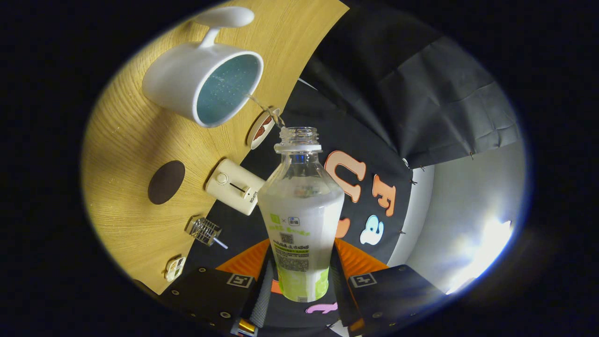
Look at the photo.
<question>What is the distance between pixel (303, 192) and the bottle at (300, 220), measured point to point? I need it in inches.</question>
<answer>~0.7 in</answer>
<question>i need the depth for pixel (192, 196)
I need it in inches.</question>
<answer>~11.6 in</answer>
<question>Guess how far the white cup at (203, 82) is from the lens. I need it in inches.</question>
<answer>~1.9 in</answer>
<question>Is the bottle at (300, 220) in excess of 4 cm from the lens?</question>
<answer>yes</answer>
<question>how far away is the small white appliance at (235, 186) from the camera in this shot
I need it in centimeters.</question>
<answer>~36.3 cm</answer>
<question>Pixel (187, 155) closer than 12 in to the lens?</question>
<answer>yes</answer>
